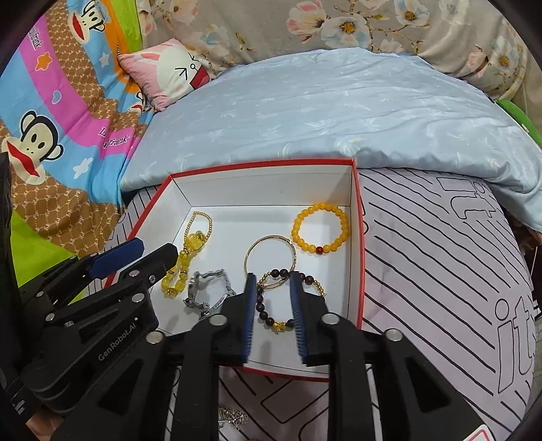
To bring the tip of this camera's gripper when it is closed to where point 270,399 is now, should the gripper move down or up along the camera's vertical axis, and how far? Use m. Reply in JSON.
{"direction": "down", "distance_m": 0.103}

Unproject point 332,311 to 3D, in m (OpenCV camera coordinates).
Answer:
(0.052, 0.071, 0.165)

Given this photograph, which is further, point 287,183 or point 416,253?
point 287,183

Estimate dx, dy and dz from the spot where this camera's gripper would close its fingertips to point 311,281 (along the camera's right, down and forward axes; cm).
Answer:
(3.5, 1.2, 5.4)

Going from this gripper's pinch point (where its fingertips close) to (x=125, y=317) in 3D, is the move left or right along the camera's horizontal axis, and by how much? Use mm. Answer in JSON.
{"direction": "left", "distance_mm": 62}

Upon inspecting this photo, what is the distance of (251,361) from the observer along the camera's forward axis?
0.497 ft

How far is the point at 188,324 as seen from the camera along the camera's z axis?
18.5cm

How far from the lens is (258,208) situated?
259 millimetres

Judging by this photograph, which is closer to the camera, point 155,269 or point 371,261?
point 155,269

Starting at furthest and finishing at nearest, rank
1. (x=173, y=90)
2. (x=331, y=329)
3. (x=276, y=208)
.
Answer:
1. (x=173, y=90)
2. (x=276, y=208)
3. (x=331, y=329)

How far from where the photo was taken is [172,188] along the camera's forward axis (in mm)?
255

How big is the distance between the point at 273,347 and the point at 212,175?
19.6 centimetres

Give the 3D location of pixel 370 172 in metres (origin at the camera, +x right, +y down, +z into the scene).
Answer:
(0.131, -0.074, 0.252)

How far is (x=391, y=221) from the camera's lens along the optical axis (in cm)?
20.2

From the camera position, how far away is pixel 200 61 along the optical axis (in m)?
0.713

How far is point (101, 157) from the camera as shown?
1.275 feet

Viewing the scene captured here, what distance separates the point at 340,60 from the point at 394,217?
753mm

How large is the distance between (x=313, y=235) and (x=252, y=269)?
0.237 ft

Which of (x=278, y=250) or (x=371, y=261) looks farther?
(x=278, y=250)

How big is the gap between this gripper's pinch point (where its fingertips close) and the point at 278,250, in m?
0.088

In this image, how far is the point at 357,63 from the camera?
0.541 meters

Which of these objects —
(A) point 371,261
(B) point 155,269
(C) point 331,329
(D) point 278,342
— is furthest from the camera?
(A) point 371,261

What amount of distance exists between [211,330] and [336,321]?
4.8cm

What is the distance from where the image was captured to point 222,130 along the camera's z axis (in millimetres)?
352

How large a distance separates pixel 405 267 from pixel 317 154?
17.2 cm

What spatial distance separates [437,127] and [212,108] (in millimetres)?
507

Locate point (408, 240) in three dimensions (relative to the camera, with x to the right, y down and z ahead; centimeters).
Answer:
(14.0, 1.2, 18.2)
